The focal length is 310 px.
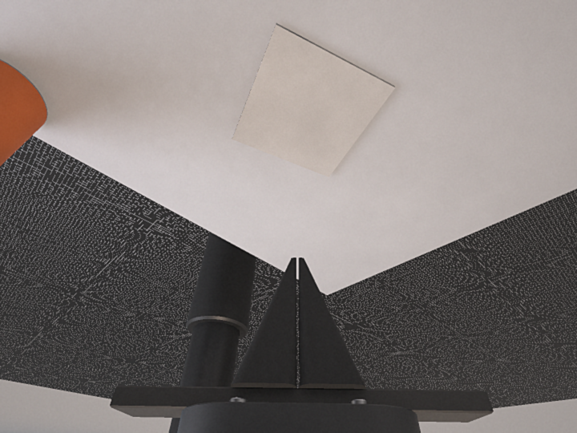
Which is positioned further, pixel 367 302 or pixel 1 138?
pixel 367 302

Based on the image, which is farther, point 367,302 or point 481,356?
point 481,356

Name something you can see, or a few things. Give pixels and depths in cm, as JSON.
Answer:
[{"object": "tile", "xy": [308, 103], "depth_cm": 20.0}]

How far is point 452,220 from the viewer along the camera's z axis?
0.284m

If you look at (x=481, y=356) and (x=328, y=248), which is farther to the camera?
(x=481, y=356)

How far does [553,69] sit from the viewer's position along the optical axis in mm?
183

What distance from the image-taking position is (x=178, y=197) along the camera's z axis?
27.2cm

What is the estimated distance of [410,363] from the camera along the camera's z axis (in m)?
2.449

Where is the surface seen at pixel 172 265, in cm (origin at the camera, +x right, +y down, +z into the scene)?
(-55.5, 23.2, 146.6)

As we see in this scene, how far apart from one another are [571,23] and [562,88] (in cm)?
4.0

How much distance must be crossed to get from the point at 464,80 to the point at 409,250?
17.9cm

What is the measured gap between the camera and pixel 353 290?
160.4 centimetres

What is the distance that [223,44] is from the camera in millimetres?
178

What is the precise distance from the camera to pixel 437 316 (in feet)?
5.915

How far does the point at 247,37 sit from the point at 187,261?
138.1 cm

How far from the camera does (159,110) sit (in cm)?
21.0

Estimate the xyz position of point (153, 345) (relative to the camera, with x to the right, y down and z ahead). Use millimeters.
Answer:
(-1010, 962, 2290)

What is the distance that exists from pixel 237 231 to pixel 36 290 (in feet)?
6.482
